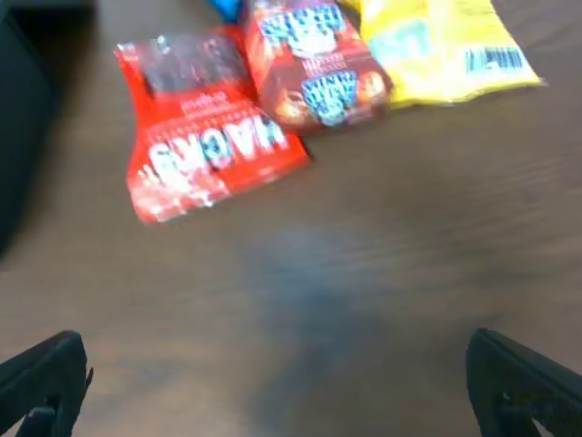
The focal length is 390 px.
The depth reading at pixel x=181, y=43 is 0.294 meters.
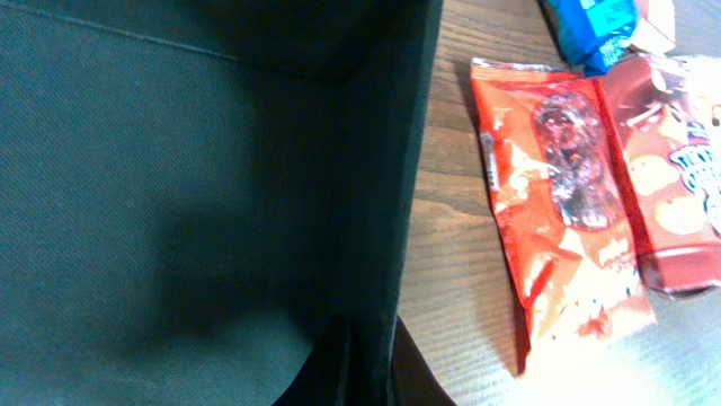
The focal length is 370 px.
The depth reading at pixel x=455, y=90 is 0.201 meters.
